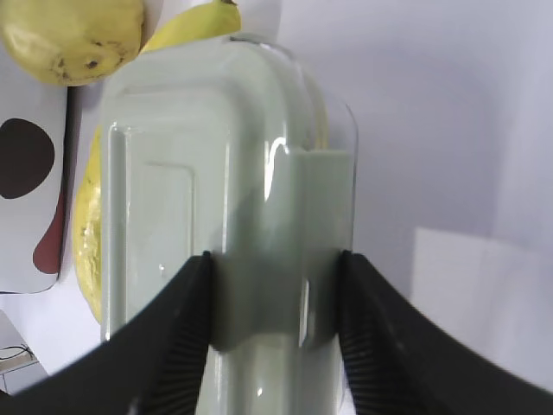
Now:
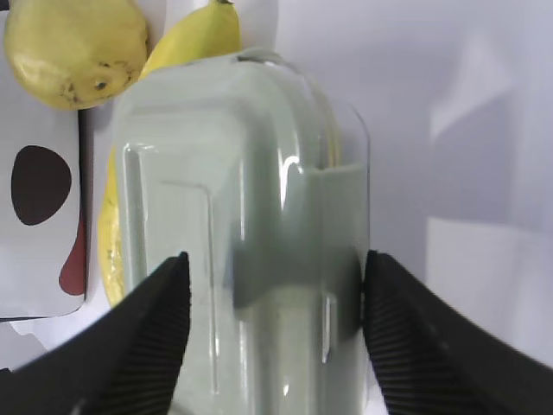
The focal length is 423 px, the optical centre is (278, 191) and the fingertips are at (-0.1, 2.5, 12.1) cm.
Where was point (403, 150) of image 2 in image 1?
[392, 153]
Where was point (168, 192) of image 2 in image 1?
[152, 173]
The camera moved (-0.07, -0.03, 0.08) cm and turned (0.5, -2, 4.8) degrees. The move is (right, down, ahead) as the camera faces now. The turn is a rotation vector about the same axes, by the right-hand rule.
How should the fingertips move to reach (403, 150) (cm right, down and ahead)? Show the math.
Match in image 1: (392, 153)
Lens distortion: small
Corrected for the turn = (392, 153) rotated by (-0.5, 2, -4.8) degrees = (404, 146)
Disparity in y = 146 - 150 = -4 px, too small to triangulate
Depth: about 14.5 cm
Right of the camera = (x - centre x) * depth / focal length = (403 - 278) * 14.5 / 423 = 4.3 cm
Down from the camera = (y - centre y) * depth / focal length = (150 - 191) * 14.5 / 423 = -1.4 cm
Offset = (right, down, depth) - fingertips = (4.3, -1.4, 14.5) - (-0.1, 2.5, 12.1) = (4.4, -3.9, 2.4) cm
Between the fingers? no
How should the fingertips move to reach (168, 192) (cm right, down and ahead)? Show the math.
Match in image 1: (152, 173)
Lens distortion: small
Corrected for the turn = (152, 173) rotated by (-0.5, 2, -4.8) degrees = (167, 187)
Disparity in y = 187 - 192 = -5 px, too small to triangulate
Depth: about 13.0 cm
Right of the camera = (x - centre x) * depth / focal length = (168 - 278) * 13.0 / 423 = -3.4 cm
Down from the camera = (y - centre y) * depth / focal length = (192 - 191) * 13.0 / 423 = 0.0 cm
Offset = (right, down, depth) - fingertips = (-3.4, 0.0, 13.0) - (-0.1, 2.5, 12.1) = (-3.3, -2.5, 0.9) cm
Between the fingers? no
